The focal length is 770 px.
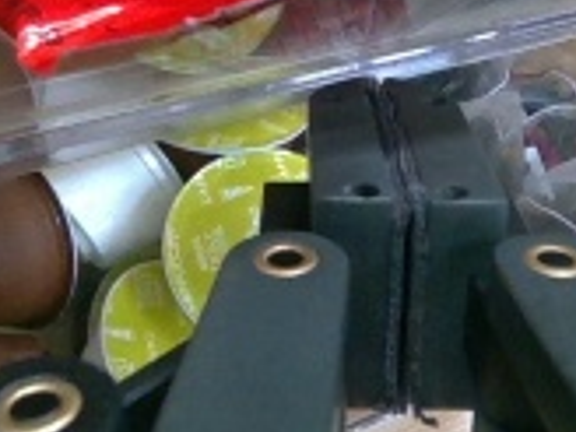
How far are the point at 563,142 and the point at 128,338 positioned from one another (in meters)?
0.153

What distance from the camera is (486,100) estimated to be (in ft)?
0.768

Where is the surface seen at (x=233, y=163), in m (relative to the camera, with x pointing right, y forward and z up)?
(-0.014, 0.198, 0.014)

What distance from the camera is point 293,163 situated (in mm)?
202

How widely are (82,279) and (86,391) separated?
0.148m

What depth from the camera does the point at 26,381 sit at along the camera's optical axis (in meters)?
0.064

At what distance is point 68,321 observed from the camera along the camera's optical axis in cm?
20.8

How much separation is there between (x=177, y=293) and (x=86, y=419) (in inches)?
4.99

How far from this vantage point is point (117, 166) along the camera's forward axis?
0.201 metres

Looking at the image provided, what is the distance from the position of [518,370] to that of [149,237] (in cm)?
15.1

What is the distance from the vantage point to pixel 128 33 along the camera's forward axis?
0.165ft

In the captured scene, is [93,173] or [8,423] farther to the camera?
[93,173]

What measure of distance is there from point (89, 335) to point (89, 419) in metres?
0.142

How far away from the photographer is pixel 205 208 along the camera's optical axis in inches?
7.59

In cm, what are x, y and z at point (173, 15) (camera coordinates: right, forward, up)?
(-0.8, 5.2, 1.4)

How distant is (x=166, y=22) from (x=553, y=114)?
8.73 inches

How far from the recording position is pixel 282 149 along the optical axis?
0.204m

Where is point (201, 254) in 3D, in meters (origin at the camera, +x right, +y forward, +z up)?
(-0.021, 0.189, -0.009)

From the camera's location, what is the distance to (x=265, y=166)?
0.655 feet
